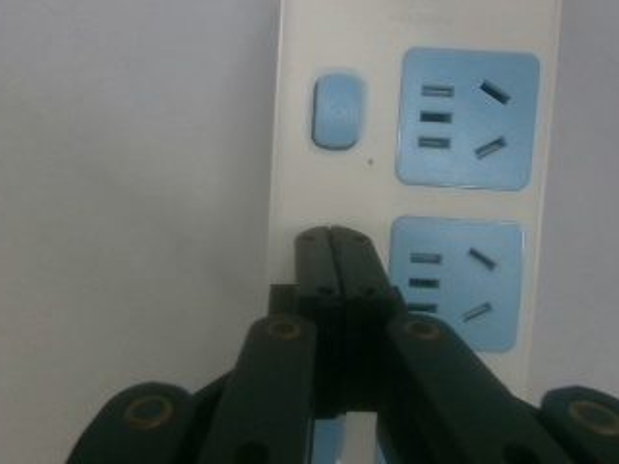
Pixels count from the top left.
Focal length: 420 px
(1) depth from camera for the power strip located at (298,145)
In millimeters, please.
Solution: 107 mm.
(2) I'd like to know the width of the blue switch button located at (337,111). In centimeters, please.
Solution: Around 1 cm, I'd say.
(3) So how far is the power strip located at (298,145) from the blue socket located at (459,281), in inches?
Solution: It's about 2 in.
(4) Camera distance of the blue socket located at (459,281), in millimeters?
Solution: Close to 108 mm.
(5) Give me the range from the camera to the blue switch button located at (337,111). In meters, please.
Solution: The blue switch button located at (337,111) sits about 0.10 m away.
